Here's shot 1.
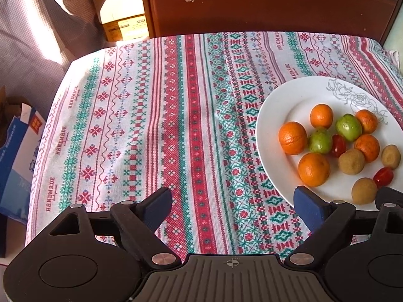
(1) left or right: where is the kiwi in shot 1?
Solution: right
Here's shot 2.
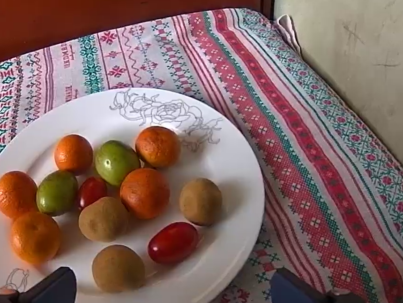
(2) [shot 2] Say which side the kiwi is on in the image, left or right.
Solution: left
